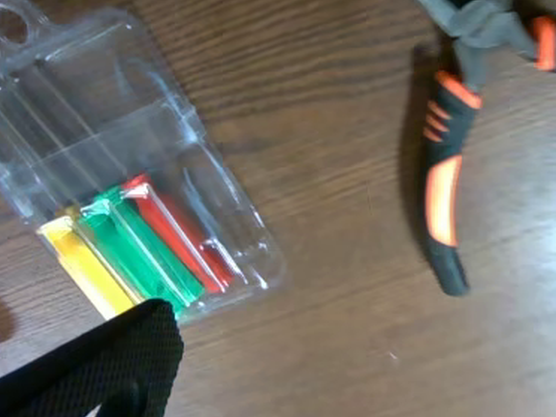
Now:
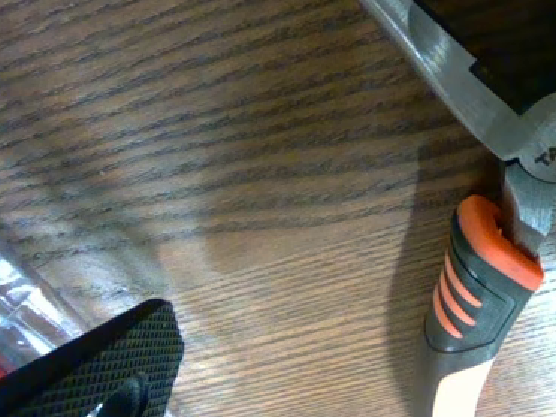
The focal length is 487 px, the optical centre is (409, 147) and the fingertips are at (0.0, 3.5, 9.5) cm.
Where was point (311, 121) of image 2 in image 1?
[356, 33]
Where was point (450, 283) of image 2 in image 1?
[432, 112]
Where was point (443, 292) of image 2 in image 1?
[428, 120]
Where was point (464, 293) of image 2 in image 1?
[439, 113]
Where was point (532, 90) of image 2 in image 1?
[465, 2]
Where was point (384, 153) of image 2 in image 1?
[395, 50]
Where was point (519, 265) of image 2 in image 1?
[467, 93]
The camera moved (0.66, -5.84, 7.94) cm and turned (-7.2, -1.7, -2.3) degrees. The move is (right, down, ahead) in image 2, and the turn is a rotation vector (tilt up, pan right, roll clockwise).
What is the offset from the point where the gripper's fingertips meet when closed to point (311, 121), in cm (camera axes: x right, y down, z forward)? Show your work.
In image 1: (356, 33)
Lens distortion: small
Corrected for the turn = (356, 33) rotated by (7.2, 1.7, 2.3) degrees = (375, -35)
Parallax in y = -35 − 121 = -156 px
Pixels from centre = -35 − 147 = -182 px
Depth = (focal length × move down − pixels from centre × move ahead) ÷ parallax = (487 × (-5.84) − (-182) × 7.94) ÷ (-156) = (-2844.08 − (-1445.08)) ÷ (-156) = -1399 ÷ (-156) = 9.0 cm
Right of the camera = (x − centre x) × depth ÷ focal length = (311 − 409) × 9.0 ÷ 487 = -1.8 cm
Down from the camera = (y − centre y) × depth ÷ focal length = (121 − 147) × 9.0 ÷ 487 = -0.5 cm
From the fingertips = (right, down, depth) − fingertips = (-1.8, -0.5, 9.0) − (0.0, 3.5, 9.5) = (-1.8, -4.0, -0.5) cm
Between the fingers? no
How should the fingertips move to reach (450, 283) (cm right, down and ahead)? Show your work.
In image 1: (432, 112)
Lens distortion: small
Corrected for the turn = (432, 112) rotated by (7.2, 1.7, 2.3) degrees = (450, 51)
Parallax in y = 51 − 283 = -232 px
Pixels from centre = 51 − 147 = -96 px
Depth = (focal length × move down − pixels from centre × move ahead) ÷ parallax = (487 × (-5.84) − (-96) × 7.94) ÷ (-232) = (-2844.08 − (-762.24)) ÷ (-232) = -2081.84 ÷ (-232) = 9.0 cm
Right of the camera = (x − centre x) × depth ÷ focal length = (450 − 409) × 9.0 ÷ 487 = 0.8 cm
Down from the camera = (y − centre y) × depth ÷ focal length = (283 − 147) × 9.0 ÷ 487 = 2.5 cm
From the fingertips = (right, down, depth) − fingertips = (0.8, 2.5, 9.0) − (0.0, 3.5, 9.5) = (0.8, -1.0, -0.5) cm
Between the fingers? maybe
